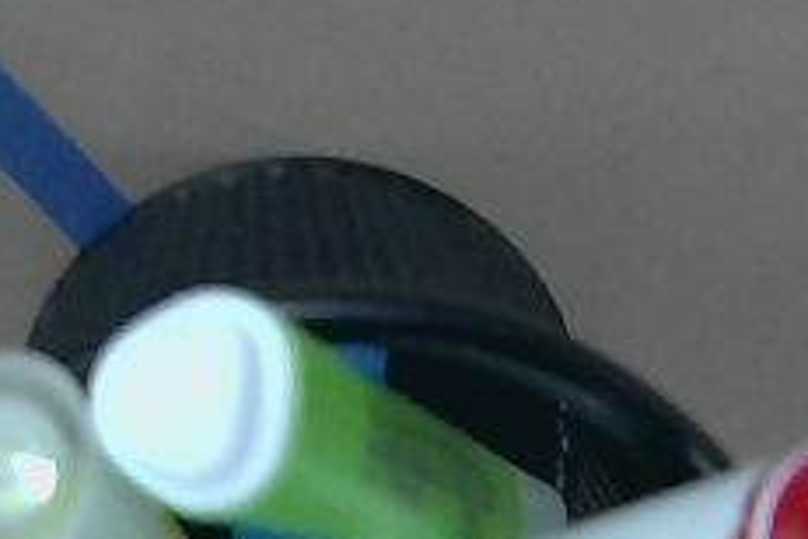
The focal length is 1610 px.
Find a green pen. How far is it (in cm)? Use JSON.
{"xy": [236, 414], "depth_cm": 11.0}
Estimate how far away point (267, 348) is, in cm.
11.0
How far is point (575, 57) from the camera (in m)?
0.215
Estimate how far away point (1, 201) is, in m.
0.224
